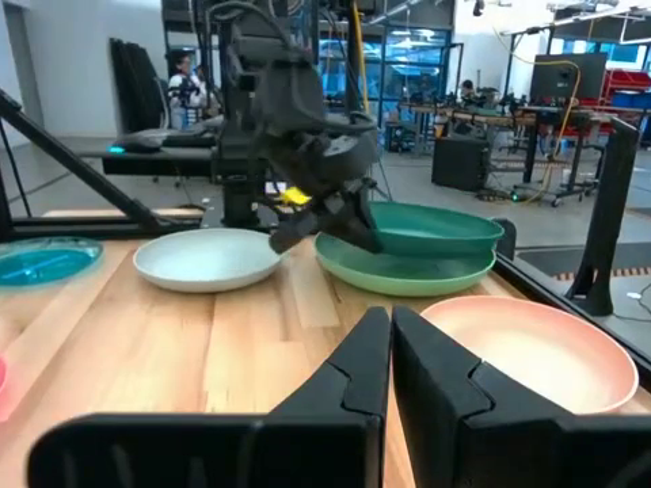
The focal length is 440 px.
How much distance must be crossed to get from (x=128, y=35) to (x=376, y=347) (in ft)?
18.165

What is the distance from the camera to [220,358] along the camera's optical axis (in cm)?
41.4

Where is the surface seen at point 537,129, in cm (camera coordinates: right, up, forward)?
(183.0, 98.6, 365.4)

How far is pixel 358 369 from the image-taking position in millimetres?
71

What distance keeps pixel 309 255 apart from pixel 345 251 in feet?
0.314

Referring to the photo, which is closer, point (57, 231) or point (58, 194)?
point (57, 231)

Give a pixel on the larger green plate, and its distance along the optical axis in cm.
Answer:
[410,277], 53.9 cm

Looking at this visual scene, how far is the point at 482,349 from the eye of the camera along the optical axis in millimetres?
433

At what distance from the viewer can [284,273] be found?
23.43 inches

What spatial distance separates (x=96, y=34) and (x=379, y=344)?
222.13 inches

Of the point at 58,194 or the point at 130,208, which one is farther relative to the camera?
the point at 58,194

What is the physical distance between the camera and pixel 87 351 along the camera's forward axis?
421 mm

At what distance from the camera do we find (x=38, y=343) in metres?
0.432

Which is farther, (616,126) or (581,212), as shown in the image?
(581,212)

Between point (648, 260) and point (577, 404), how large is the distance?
317.7 cm

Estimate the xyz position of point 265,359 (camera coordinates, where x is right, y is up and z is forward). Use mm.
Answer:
(-55, -108, 412)

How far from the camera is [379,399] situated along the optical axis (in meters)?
0.062

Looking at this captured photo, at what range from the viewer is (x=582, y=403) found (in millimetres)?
356
